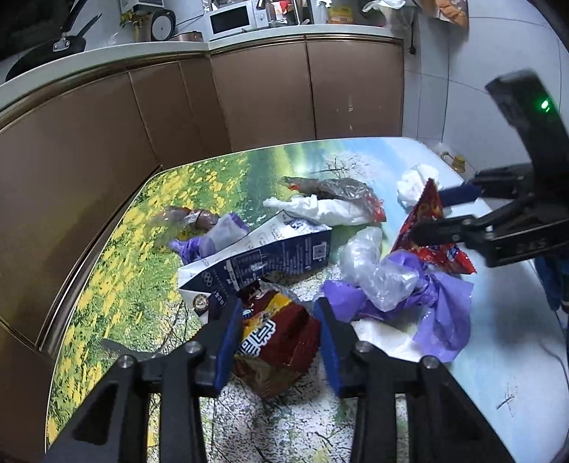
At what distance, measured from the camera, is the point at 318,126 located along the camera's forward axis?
1057 mm

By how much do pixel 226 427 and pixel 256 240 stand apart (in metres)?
0.144

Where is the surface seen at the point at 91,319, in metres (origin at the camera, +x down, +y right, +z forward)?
(0.101, -0.228, 0.187)

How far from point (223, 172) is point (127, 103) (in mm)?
362

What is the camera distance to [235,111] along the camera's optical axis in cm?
102.6

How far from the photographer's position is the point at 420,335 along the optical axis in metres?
0.126

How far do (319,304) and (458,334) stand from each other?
10.1cm

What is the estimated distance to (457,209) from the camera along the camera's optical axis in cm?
24.2

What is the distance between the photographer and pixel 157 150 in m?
0.568

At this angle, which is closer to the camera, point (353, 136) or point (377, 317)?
point (377, 317)

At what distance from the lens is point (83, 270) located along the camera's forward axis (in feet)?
1.010

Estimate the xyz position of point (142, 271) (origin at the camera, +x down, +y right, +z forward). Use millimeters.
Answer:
(46, -168, 235)

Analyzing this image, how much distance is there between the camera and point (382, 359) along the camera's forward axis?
67mm

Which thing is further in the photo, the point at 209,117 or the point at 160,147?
the point at 209,117

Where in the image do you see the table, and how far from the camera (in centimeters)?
(132, 260), 25.3 centimeters

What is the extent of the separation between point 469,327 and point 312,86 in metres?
1.100

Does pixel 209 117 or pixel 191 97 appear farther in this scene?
pixel 209 117

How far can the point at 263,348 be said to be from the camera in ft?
0.321

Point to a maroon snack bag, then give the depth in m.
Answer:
(278, 331), 0.103 m
